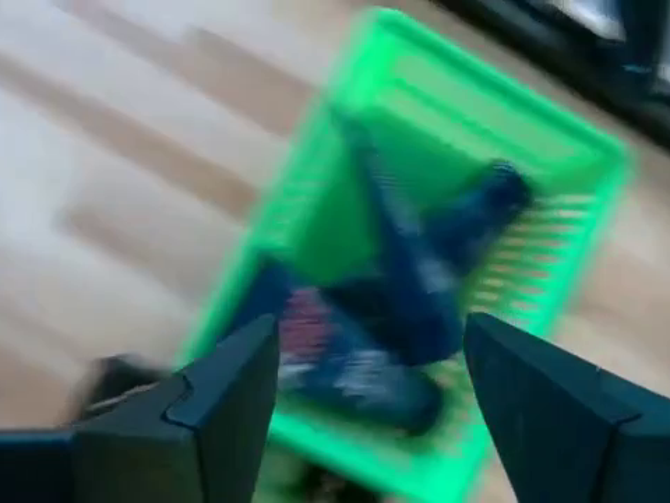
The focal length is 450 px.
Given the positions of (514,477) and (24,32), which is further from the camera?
(24,32)

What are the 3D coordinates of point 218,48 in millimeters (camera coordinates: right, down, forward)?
(-53, -93, 206)

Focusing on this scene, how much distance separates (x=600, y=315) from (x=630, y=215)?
53mm

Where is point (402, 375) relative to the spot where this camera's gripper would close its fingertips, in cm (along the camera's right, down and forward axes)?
(1.5, 3.0, 6.5)

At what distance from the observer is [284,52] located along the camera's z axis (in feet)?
0.685

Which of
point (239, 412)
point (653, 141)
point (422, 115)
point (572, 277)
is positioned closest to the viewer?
point (239, 412)

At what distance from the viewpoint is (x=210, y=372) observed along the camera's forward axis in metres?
0.072

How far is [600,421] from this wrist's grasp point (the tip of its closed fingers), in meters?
0.055

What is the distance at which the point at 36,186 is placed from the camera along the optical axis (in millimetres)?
198

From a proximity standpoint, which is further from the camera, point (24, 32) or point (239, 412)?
point (24, 32)

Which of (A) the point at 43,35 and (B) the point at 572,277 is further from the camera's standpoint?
(A) the point at 43,35

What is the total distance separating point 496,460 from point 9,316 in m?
0.234

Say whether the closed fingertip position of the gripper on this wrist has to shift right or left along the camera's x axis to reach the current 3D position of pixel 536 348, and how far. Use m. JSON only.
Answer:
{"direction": "right", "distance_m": 0.026}

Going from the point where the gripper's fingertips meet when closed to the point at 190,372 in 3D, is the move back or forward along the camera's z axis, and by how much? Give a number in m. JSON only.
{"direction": "back", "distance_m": 0.037}

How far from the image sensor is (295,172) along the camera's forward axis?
0.154 m

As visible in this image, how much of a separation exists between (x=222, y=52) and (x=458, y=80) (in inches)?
4.28

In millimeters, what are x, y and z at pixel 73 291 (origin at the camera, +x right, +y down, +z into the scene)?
(-116, 18, 199)

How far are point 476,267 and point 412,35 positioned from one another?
9.8 cm

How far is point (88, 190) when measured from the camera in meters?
0.200

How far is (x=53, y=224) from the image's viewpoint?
19.8 cm

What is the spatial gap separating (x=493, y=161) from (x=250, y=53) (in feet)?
0.395

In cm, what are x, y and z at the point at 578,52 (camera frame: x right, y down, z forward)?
(11.3, -9.2, 20.6)

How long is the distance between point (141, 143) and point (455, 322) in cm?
15.6

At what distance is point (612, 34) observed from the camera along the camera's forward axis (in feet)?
0.662

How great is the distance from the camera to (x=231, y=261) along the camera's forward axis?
20.6 centimetres

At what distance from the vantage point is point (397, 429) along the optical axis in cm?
17.3

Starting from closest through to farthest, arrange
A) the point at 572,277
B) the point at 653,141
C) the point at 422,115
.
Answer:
the point at 572,277, the point at 422,115, the point at 653,141
